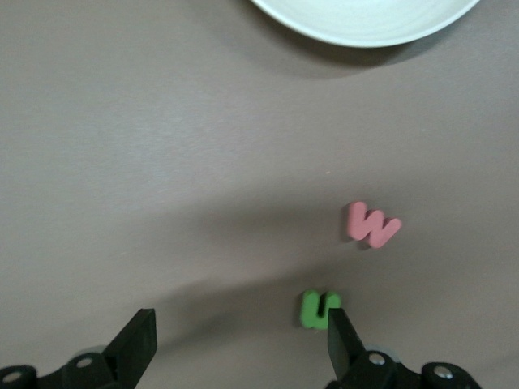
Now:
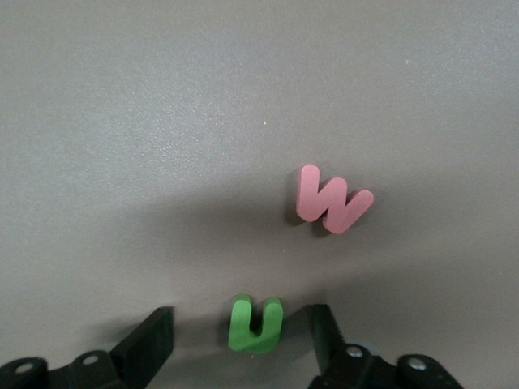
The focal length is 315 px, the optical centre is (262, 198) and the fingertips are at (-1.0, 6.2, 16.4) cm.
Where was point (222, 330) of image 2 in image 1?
[296, 313]
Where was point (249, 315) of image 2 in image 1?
[317, 303]
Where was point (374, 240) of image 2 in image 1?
[400, 252]
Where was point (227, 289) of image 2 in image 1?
[300, 286]
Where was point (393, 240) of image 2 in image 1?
[414, 252]
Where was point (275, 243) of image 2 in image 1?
[333, 254]
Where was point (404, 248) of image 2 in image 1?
[425, 260]
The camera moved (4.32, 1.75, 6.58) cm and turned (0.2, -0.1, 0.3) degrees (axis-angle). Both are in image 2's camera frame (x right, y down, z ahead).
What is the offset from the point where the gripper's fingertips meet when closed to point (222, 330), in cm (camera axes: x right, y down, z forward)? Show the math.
Same point in image 1: (296, 313)
Lens distortion: small
Without the rotation = (296, 313) rotated by (-0.2, 0.1, -0.3) degrees = (297, 314)
Shift in x = 297 - 222 = 75 px
Pixels from centre = 297 - 262 = 35 px
Depth = (focal length * move right - pixels from centre * move ahead) / shift = (315 * 4.32 - 35 * 6.58) / 75 = (1360.8 - 230.3) / 75 = 1130.5 / 75 = 15.1 cm
Right of the camera = (x - centre x) * depth / focal length = (222 - 262) * 15.1 / 315 = -1.9 cm
Down from the camera = (y - centre y) * depth / focal length = (330 - 198) * 15.1 / 315 = 6.3 cm
From the fingertips = (right, down, depth) - fingertips = (-1.9, 6.3, 15.1) - (-1.0, 6.2, 16.4) = (-0.9, 0.1, -1.3) cm
Would the fingertips close on that exact spot? yes
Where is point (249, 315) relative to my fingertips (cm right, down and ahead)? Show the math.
Same point in image 1: (317, 303)
Lens distortion: small
Without the rotation = (317, 303) rotated by (-0.2, 0.1, -0.3) degrees = (318, 304)
Shift in x = 318 - 249 = 69 px
Pixels from centre = 318 - 262 = 56 px
Depth = (focal length * move right - pixels from centre * move ahead) / shift = (315 * 4.32 - 56 * 6.58) / 69 = (1360.8 - 368.48) / 69 = 992.32 / 69 = 14.4 cm
Right of the camera = (x - centre x) * depth / focal length = (249 - 262) * 14.4 / 315 = -0.6 cm
Down from the camera = (y - centre y) * depth / focal length = (315 - 198) * 14.4 / 315 = 5.3 cm
From the fingertips = (right, down, depth) - fingertips = (-0.6, 5.3, 14.4) - (-1.0, 6.2, 16.4) = (0.4, -0.9, -2.0) cm
Would the fingertips close on that exact spot? maybe
